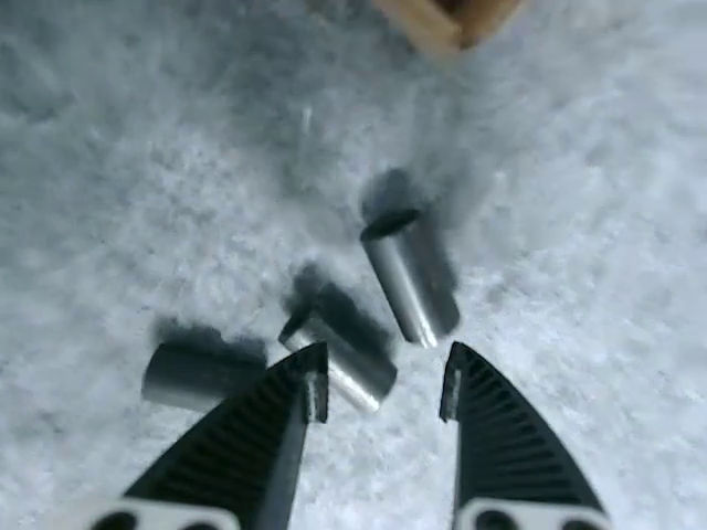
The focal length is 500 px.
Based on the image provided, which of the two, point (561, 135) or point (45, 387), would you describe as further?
point (45, 387)

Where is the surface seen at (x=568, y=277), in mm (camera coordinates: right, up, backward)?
(60, -4, -149)

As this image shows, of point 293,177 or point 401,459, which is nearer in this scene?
point 293,177

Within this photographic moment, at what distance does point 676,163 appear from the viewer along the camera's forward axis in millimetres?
136

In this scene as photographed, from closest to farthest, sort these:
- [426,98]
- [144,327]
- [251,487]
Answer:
[251,487] < [426,98] < [144,327]

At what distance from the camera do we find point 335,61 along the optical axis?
0.128 metres

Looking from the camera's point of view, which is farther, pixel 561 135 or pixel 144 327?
pixel 144 327

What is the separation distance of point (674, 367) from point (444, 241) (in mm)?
86

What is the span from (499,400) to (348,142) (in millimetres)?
76

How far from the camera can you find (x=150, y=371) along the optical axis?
149 mm

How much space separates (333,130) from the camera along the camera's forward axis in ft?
0.439

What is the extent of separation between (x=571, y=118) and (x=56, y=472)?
208 mm

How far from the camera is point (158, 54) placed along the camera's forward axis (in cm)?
12.8

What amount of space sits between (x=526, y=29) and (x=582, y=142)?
0.033 meters

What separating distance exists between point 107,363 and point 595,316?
0.509ft

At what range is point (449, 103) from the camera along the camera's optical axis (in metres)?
0.131

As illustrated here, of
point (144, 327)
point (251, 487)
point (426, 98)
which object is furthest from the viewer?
point (144, 327)

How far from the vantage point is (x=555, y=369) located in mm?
160

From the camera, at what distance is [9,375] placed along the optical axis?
165 mm

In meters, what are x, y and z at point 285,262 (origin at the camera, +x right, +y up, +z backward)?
(-0.024, 0.001, -0.148)

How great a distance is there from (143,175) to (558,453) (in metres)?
0.123

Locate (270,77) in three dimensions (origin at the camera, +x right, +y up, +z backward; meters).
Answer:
(-0.025, 0.049, -0.129)

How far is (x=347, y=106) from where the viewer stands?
0.132m
